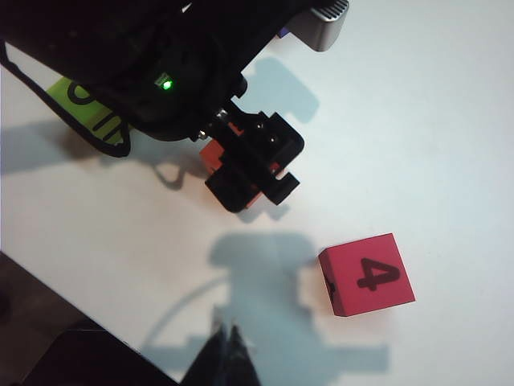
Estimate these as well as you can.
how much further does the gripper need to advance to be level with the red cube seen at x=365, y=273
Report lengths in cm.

about 13.3 cm

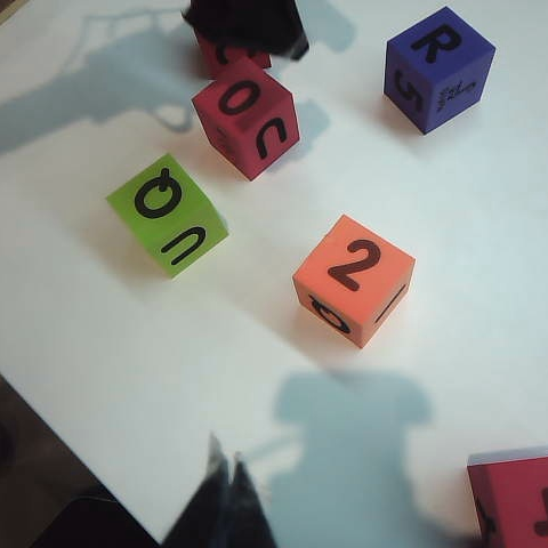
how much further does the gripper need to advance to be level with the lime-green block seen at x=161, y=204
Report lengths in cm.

about 24.0 cm

